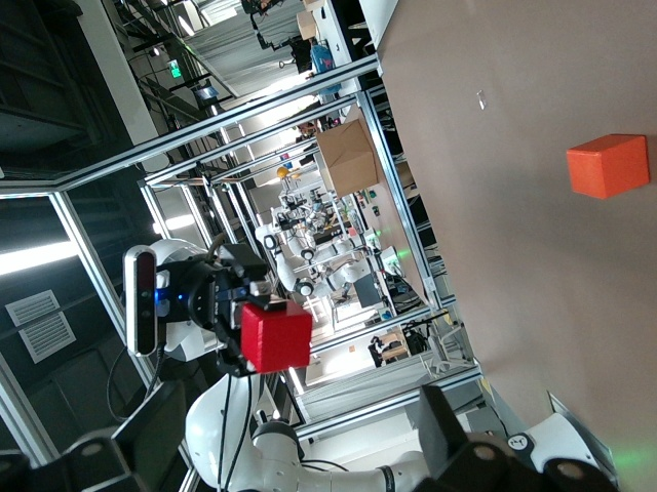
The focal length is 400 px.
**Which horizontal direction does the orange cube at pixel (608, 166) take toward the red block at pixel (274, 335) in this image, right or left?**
left

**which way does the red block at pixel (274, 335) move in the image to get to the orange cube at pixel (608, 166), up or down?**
up

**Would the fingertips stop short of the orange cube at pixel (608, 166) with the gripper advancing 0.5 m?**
No

